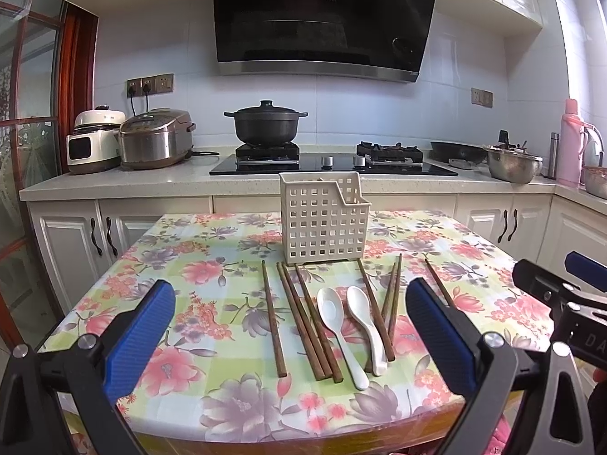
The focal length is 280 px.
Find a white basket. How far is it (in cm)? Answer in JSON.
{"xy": [325, 211], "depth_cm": 45.7}
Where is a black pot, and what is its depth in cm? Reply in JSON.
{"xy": [265, 125], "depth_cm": 89.3}
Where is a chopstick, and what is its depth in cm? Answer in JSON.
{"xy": [333, 369], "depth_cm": 25.4}
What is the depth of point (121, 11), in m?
1.010
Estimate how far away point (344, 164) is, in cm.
91.8
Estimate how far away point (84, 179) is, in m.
0.801
